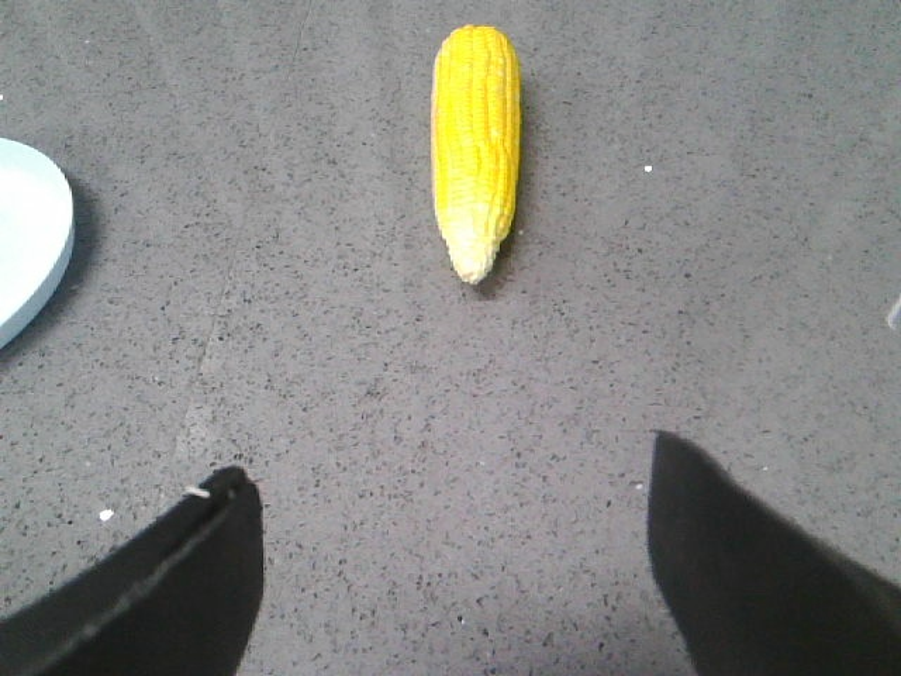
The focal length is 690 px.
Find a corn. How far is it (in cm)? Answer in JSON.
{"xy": [476, 64], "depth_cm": 38.8}
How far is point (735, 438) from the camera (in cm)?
29.8
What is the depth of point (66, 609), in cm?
7.4
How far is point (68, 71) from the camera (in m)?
0.48
